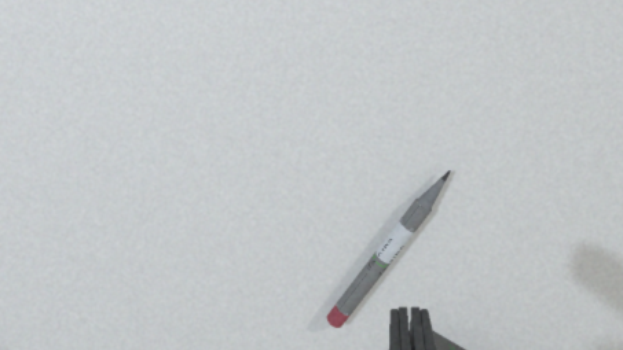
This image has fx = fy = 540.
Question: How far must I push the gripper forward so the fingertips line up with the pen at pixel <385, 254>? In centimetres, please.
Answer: 12.1

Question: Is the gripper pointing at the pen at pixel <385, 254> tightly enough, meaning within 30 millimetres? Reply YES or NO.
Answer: NO

